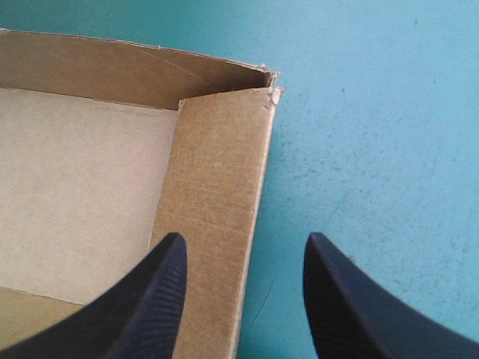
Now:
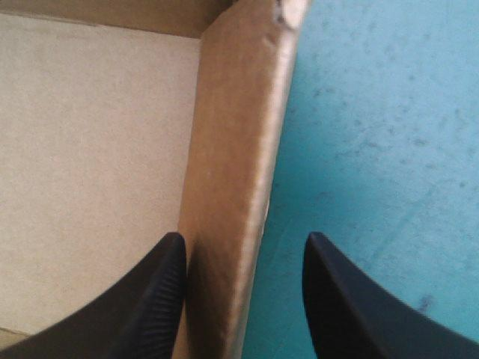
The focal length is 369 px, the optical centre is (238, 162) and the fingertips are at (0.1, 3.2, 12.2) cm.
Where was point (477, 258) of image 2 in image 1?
[373, 231]
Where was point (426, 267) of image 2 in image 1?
[348, 238]
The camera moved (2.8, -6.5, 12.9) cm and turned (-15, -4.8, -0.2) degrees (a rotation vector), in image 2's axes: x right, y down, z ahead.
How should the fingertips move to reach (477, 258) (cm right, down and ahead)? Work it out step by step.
Same point in image 1: (373, 231)
Lens distortion: small
Corrected for the turn = (373, 231) rotated by (15, 4.8, 0.2) degrees = (407, 135)
Shift in y = 135 - 258 = -123 px
Pixels from centre = 135 - 162 = -27 px
Depth = (focal length * move down - pixels from centre * move ahead) / shift = (369 * (-6.5) - (-27) * 12.9) / (-123) = (-2398.5 - (-348.3)) / (-123) = -2050.2 / (-123) = 16.7 cm
Right of the camera = (x - centre x) * depth / focal length = (477 - 238) * 16.7 / 369 = 10.8 cm
Down from the camera = (y - centre y) * depth / focal length = (258 - 162) * 16.7 / 369 = 4.3 cm
Offset = (right, down, depth) - fingertips = (10.8, 4.3, 16.7) - (0.1, 3.2, 12.2) = (10.7, 1.1, 4.5) cm
Is that point where the fingertips would close? no
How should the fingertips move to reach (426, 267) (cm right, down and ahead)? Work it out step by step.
Same point in image 1: (348, 238)
Lens distortion: small
Corrected for the turn = (348, 238) rotated by (15, 4.8, 0.2) degrees = (380, 141)
Shift in y = 141 - 267 = -126 px
Pixels from centre = 141 - 162 = -21 px
Depth = (focal length * move down - pixels from centre * move ahead) / shift = (369 * (-6.5) - (-21) * 12.9) / (-126) = (-2398.5 - (-270.9)) / (-126) = -2127.6 / (-126) = 16.9 cm
Right of the camera = (x - centre x) * depth / focal length = (426 - 238) * 16.9 / 369 = 8.6 cm
Down from the camera = (y - centre y) * depth / focal length = (267 - 162) * 16.9 / 369 = 4.8 cm
Offset = (right, down, depth) - fingertips = (8.6, 4.8, 16.9) - (0.1, 3.2, 12.2) = (8.5, 1.6, 4.7) cm
Is that point where the fingertips would close? no
